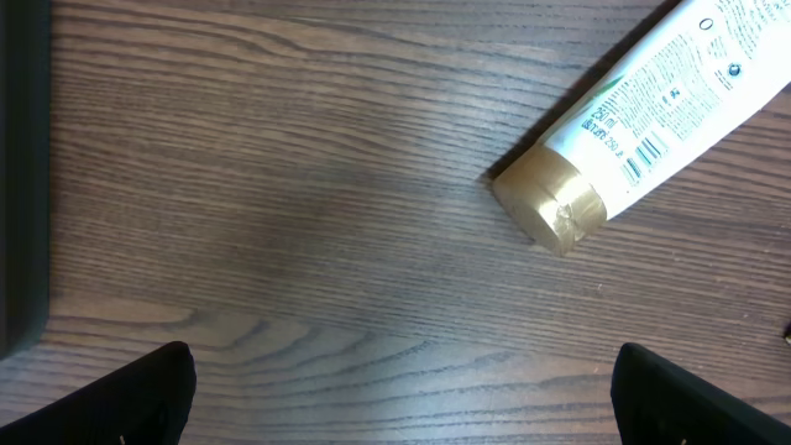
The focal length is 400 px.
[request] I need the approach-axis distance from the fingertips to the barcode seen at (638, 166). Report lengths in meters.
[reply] 0.092 m
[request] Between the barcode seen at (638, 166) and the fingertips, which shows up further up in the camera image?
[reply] the barcode seen at (638, 166)
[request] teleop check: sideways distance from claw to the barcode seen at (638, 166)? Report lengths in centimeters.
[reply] right 10.3 cm
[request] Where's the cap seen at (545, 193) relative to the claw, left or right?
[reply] right
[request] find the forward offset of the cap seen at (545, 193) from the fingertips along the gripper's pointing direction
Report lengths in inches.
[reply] 3.5 in
